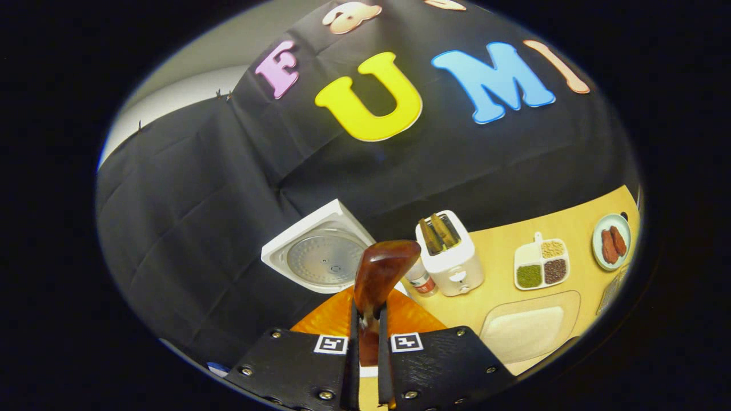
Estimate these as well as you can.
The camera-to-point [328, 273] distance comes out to 38 cm.
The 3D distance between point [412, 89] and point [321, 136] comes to 36 cm.
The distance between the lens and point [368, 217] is 74 cm.
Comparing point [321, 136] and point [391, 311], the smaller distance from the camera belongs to point [391, 311].
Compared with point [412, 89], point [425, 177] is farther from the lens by 17 cm.
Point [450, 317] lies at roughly 35 cm from the camera.
